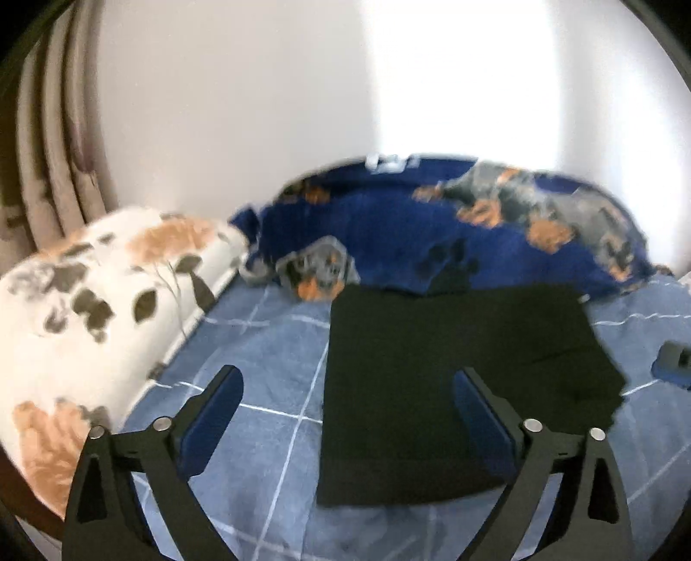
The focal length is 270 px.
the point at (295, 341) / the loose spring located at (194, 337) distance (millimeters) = Not visible
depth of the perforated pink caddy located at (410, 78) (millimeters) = Not in view
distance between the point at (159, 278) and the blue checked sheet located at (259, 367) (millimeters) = 200
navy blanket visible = Yes
